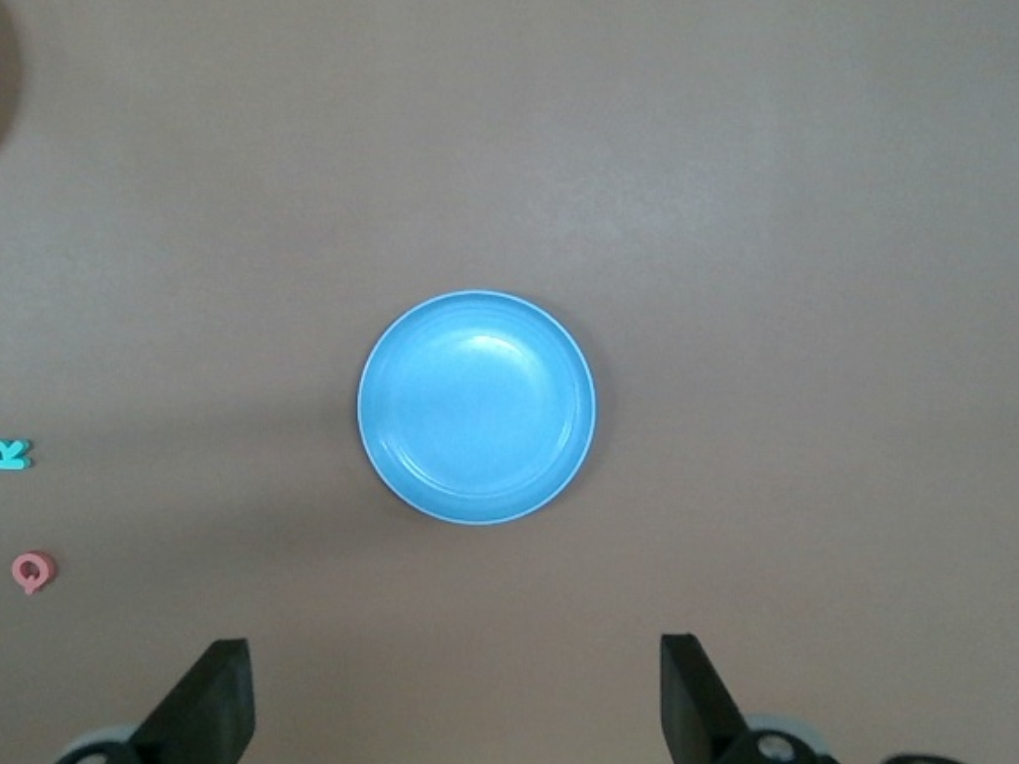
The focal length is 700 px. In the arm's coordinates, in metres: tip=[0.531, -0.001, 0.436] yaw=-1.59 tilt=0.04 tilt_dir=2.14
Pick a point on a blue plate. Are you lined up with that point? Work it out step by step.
Blue plate: at (477, 389)
Spot straight below the gripper: (502, 392)
Offset right in the picture ≈ -0.021 m
Offset up in the picture ≈ 0.003 m
Picture right, in the arm's axes = (cos(yaw), sin(yaw)) = (cos(-1.59), sin(-1.59)) = (-0.019, -1.000)
Picture up, in the arm's axes = (-sin(yaw), cos(yaw)) = (1.000, -0.019)
Move = offset right × picture right + offset up × picture up = -0.021 × (-0.019, -1.000) + 0.003 × (1.000, -0.019) = (0.003, 0.021) m
Target = tip + move = (0.531, -0.001) + (0.003, 0.021) = (0.534, 0.020) m
Distance to move = √(0.003² + 0.021²) = 0.021 m
Lined up (within 0.02 m)? 0.021 ≥ 0.02, so no
